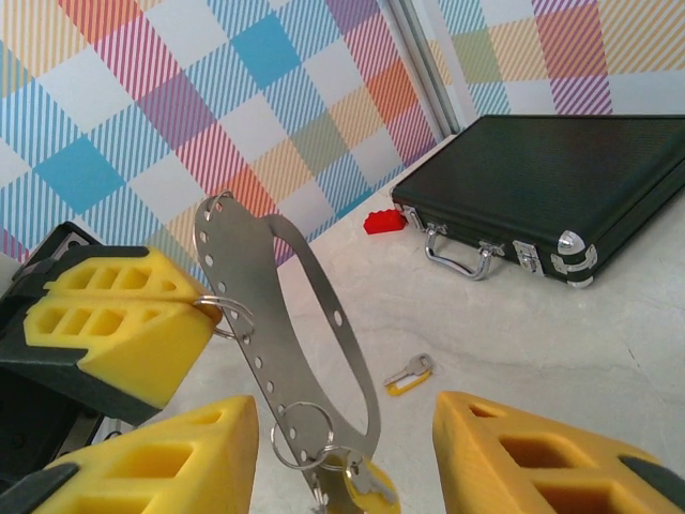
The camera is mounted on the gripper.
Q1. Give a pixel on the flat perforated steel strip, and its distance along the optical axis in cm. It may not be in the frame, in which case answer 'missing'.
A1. <258, 322>, 15 cm

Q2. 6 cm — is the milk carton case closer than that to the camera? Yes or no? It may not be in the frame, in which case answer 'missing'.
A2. missing

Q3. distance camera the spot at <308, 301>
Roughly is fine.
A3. 61 cm.

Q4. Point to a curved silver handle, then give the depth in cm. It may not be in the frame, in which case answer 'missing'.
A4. <460, 258>, 52 cm

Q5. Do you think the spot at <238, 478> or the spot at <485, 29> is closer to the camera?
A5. The spot at <238, 478>.

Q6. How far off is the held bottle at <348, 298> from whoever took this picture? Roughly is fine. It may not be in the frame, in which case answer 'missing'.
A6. missing

